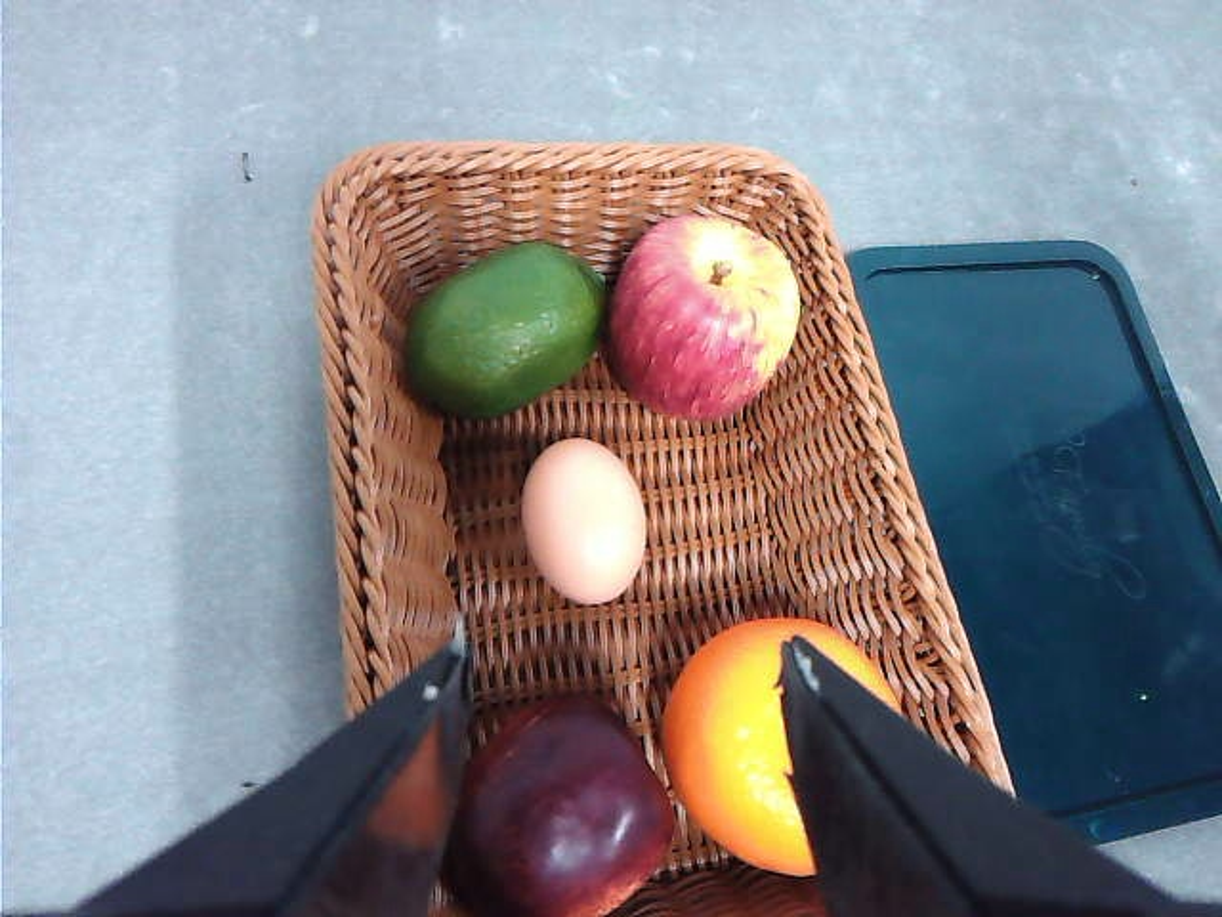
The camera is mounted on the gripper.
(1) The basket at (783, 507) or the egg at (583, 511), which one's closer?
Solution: The egg
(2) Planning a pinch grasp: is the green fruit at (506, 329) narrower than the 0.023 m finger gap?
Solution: No
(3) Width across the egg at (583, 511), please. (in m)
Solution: 0.043 m
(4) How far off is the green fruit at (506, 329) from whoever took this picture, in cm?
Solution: 30.1 cm
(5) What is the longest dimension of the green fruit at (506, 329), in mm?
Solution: 82 mm
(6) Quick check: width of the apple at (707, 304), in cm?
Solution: 6.7 cm
